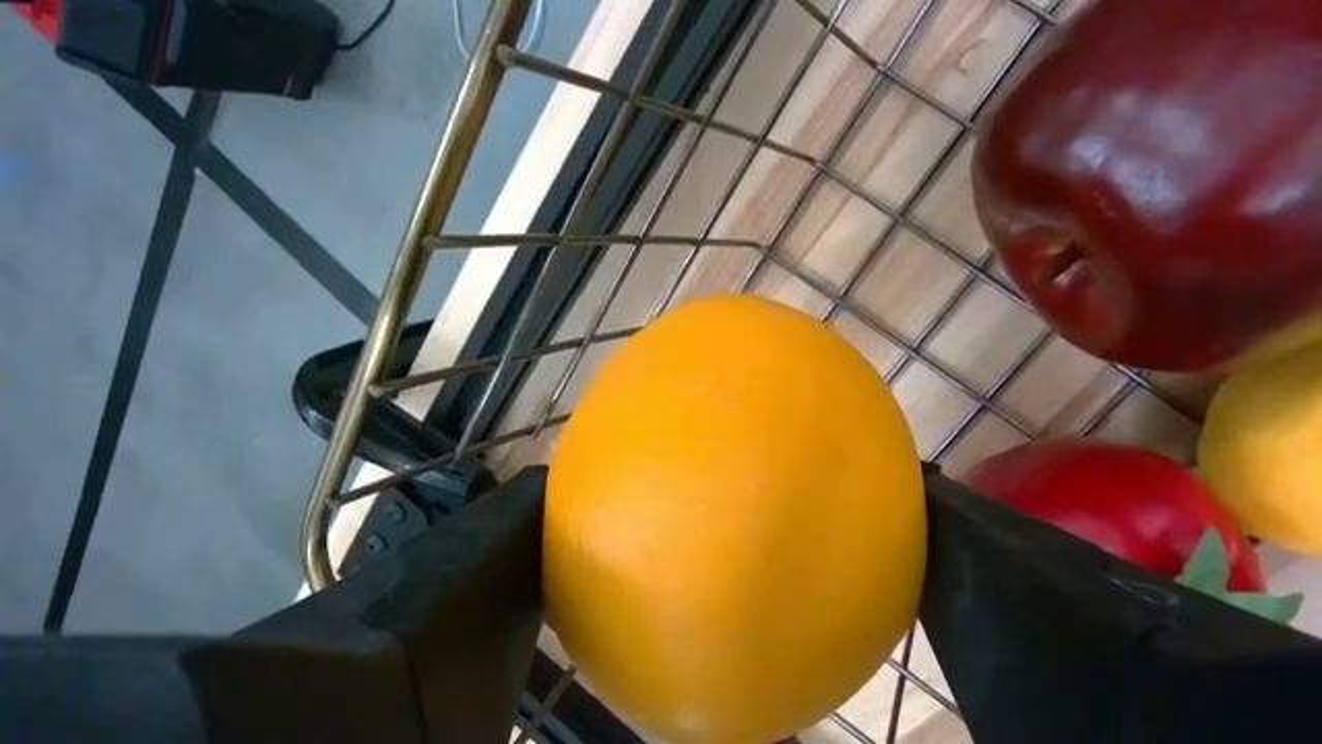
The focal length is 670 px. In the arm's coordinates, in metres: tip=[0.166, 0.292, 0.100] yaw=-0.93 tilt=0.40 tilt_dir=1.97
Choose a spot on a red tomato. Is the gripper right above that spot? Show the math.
Red tomato: pixel (1095, 507)
Where the gripper would land: (728, 495)
Error right in the image ≈ 0.064 m
Error up in the image ≈ -0.016 m
Image right, in the arm's axes = (cos(yaw), sin(yaw)) = (cos(-0.93), sin(-0.93)) = (0.598, -0.802)
Image up, in the arm's axes = (-sin(yaw), cos(yaw)) = (0.802, 0.598)
Move = error right * image right + error up * image up = 0.064 * (0.598, -0.802) + (-0.016) * (0.802, 0.598) = (0.025, -0.061) m
New position = tip + move = (0.166, 0.292) + (0.025, -0.061) = (0.191, 0.231) m
Distance to move = sqrt(0.025^2 + (-0.061)^2) = 0.066 m
Lined up (within 0.02 m)? 0.066 >= 0.02, so no
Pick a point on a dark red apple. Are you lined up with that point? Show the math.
Dark red apple: pixel (1168, 166)
Where the gripper would land: (728, 495)
Error right in the image ≈ 0.060 m
Error up in the image ≈ 0.052 m
Image right, in the arm's axes = (cos(yaw), sin(yaw)) = (cos(-0.93), sin(-0.93)) = (0.598, -0.802)
Image up, in the arm's axes = (-sin(yaw), cos(yaw)) = (0.802, 0.598)
Move = error right * image right + error up * image up = 0.060 * (0.598, -0.802) + 0.052 * (0.802, 0.598) = (0.078, -0.017) m
New position = tip + move = (0.166, 0.292) + (0.078, -0.017) = (0.244, 0.275) m
Distance to move = sqrt(0.078^2 + (-0.017)^2) = 0.080 m
Lined up (within 0.02 m)? 0.080 >= 0.02, so no
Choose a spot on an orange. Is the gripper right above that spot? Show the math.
Orange: pixel (734, 519)
Where the gripper would land: (728, 495)
Error right in the image ≈ 0.010 m
Error up in the image ≈ 0.011 m (as if seen from straight overhead; perspective puts the point's pixel below the landing spot)
Image right, in the arm's axes = (cos(yaw), sin(yaw)) = (cos(-0.93), sin(-0.93)) = (0.598, -0.802)
Image up, in the arm's axes = (-sin(yaw), cos(yaw)) = (0.802, 0.598)
Move = error right * image right + error up * image up = 0.010 * (0.598, -0.802) + 0.011 * (0.802, 0.598) = (0.015, -0.001) m
New position = tip + move = (0.166, 0.292) + (0.015, -0.001) = (0.181, 0.291) m
Distance to move = sqrt(0.015^2 + (-0.001)^2) = 0.015 m
Lined up (within 0.02 m)? 0.015 < 0.02, so yes
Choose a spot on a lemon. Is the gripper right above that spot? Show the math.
Lemon: pixel (1265, 445)
Where the gripper would land: (728, 495)
Error right in the image ≈ 0.095 m
Error up in the image ≈ -0.002 m
Image right, in the arm's axes = (cos(yaw), sin(yaw)) = (cos(-0.93), sin(-0.93)) = (0.598, -0.802)
Image up, in the arm's axes = (-sin(yaw), cos(yaw)) = (0.802, 0.598)
Move = error right * image right + error up * image up = 0.095 * (0.598, -0.802) + (-0.002) * (0.802, 0.598) = (0.055, -0.077) m
New position = tip + move = (0.166, 0.292) + (0.055, -0.077) = (0.221, 0.215) m
Distance to move = sqrt(0.055^2 + (-0.077)^2) = 0.095 m
Lined up (within 0.02 m)? 0.095 >= 0.02, so no
